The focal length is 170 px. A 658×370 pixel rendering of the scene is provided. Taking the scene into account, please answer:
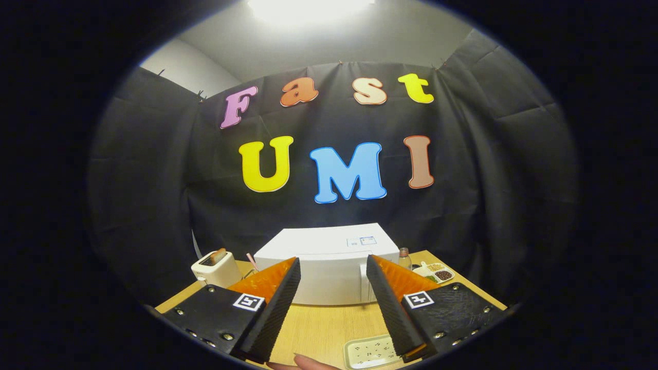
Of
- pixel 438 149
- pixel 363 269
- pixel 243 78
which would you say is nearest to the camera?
pixel 363 269

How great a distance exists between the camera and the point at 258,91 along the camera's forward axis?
2.560ft

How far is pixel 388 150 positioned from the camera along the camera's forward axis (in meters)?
0.734

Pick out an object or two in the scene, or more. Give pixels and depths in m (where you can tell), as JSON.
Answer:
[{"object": "small bottle", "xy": [404, 258], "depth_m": 0.410}, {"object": "counter", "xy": [318, 324]}, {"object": "divided tray", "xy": [437, 273], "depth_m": 0.478}]

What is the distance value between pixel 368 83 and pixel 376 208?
2.568ft

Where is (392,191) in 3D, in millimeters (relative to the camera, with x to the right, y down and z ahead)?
(269, 1, 742)

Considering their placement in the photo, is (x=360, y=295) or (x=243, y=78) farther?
(x=243, y=78)

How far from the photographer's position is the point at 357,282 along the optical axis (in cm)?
38.6

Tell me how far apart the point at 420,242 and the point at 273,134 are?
3.234 feet

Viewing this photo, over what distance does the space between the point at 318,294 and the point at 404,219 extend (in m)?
0.553

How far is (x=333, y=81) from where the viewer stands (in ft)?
2.436

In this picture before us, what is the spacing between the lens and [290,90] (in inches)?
30.43

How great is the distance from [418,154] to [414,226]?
1.331 feet

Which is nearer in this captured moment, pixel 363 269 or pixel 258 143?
pixel 363 269

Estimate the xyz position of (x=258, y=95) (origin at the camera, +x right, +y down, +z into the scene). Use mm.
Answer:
(-450, -660, 779)

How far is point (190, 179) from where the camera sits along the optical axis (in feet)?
2.466

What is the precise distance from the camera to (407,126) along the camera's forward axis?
72.9cm

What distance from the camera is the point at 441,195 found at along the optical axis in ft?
2.406
